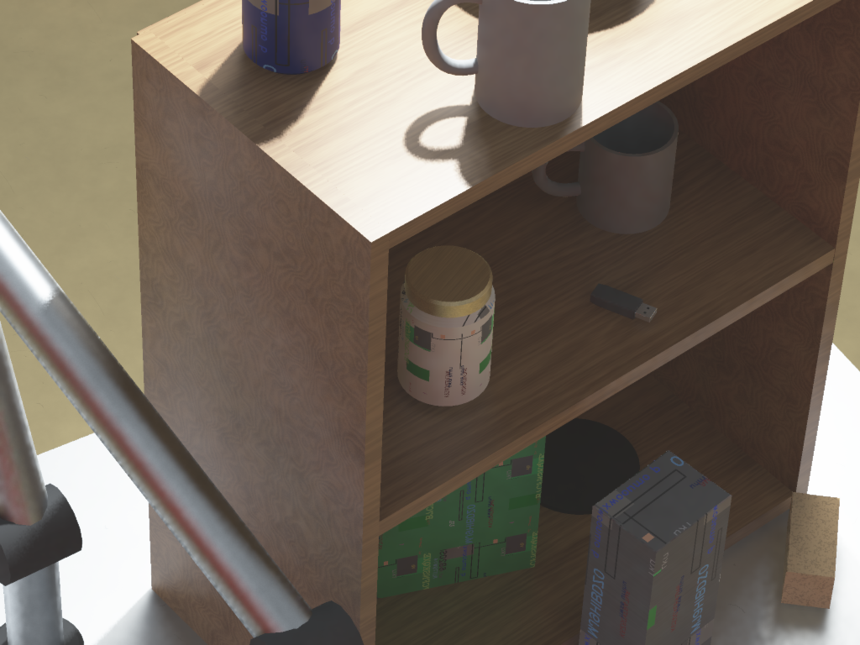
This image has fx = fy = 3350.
I need to know: is the mug at (624, 173) over 5.8 m from the camera? no
Would you say the coaster at (584, 465) sits under 1 m away from the camera? no
Determine whether the box at (810, 550) is located at a distance greater than 3.4 m from the camera. no
The mug at (624, 173) and the jar at (446, 326): distance in m? approx. 0.23 m
What is the Euclidean distance between the surface at (741, 94) and the coaster at (584, 465) in m? approx. 0.36 m
farther from camera: the surface at (519, 426) or the surface at (125, 129)? the surface at (125, 129)
How far off is the jar at (446, 326) from whoever took this picture in m? approx. 2.27 m
Check whether the distance from the camera to the surface at (153, 126) is below 1 m. no
